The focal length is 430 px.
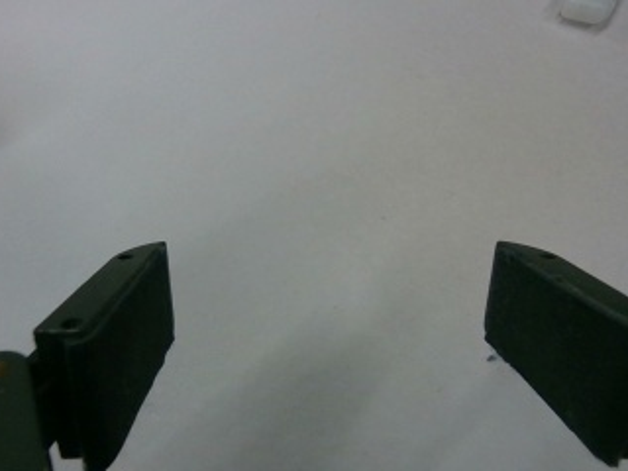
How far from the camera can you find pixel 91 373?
6.4 centimetres

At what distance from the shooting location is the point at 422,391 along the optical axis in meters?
0.13

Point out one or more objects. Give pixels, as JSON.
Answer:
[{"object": "highlighter", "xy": [587, 8]}]

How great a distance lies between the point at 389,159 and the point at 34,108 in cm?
17.7

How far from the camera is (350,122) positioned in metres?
0.20

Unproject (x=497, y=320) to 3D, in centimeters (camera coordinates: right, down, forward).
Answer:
(4.1, 1.9, 9.6)

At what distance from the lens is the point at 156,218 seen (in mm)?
169

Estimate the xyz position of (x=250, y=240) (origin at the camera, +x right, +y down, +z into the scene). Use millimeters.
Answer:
(-25, 2, 165)

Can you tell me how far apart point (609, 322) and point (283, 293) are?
0.10m

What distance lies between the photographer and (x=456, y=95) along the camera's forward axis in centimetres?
21.5

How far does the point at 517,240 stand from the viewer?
0.17m

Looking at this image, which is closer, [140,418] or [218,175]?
[140,418]

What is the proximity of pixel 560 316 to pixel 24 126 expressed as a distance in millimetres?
231

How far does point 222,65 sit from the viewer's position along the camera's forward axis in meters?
0.23

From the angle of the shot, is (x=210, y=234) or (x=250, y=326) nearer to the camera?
(x=250, y=326)

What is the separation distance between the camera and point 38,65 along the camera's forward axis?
22.7cm

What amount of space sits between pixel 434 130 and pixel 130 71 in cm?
16.1

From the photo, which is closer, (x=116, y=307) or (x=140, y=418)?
(x=116, y=307)
